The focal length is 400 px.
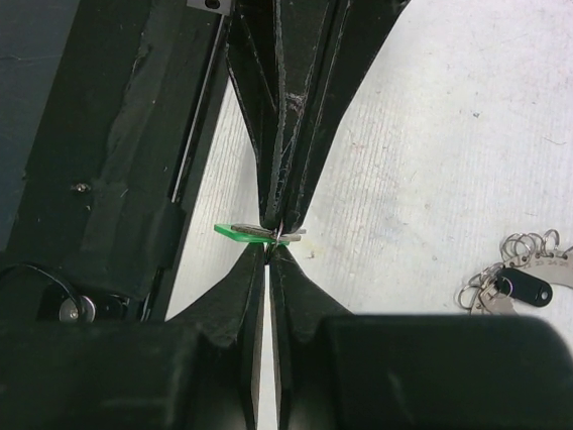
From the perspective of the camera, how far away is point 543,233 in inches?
13.22

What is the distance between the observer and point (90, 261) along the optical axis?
0.33 metres

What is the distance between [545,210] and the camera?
33.8cm

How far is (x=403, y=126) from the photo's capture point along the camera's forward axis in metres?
0.35

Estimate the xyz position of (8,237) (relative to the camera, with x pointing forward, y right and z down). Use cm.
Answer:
(33.4, -24.1, 2.0)

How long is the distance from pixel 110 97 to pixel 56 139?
2.39 inches

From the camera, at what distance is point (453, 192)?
0.34 m

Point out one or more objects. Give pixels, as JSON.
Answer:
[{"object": "flat green plastic tag", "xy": [228, 231]}]

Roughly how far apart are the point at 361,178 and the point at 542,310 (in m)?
0.18

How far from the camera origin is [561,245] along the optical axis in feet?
1.10

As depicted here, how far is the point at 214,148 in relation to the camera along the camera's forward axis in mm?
346

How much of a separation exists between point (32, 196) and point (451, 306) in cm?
36.8

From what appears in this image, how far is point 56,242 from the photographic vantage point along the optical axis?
333 mm

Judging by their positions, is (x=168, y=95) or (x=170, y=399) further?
(x=168, y=95)

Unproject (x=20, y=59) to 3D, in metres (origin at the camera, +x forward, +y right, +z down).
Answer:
(0.354, -0.248, -0.145)

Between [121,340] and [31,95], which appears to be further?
[31,95]

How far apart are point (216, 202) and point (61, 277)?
13.7 cm

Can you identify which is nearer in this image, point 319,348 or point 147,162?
point 319,348
